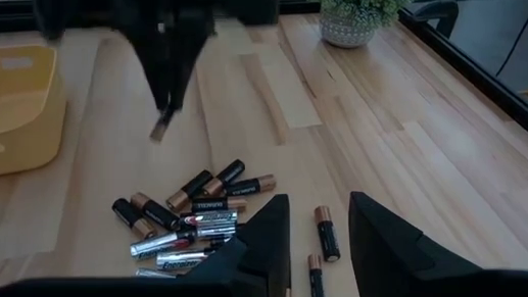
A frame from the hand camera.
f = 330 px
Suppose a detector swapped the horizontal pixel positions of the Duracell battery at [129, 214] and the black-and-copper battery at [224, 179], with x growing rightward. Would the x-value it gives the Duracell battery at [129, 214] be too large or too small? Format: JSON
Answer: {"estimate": "too large"}
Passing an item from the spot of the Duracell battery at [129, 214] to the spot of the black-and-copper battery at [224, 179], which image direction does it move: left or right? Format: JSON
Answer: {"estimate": "right"}
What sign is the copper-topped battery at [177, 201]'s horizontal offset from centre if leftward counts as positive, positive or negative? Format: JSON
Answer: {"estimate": "positive"}
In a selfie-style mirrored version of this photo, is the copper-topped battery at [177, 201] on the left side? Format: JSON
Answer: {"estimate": "no"}
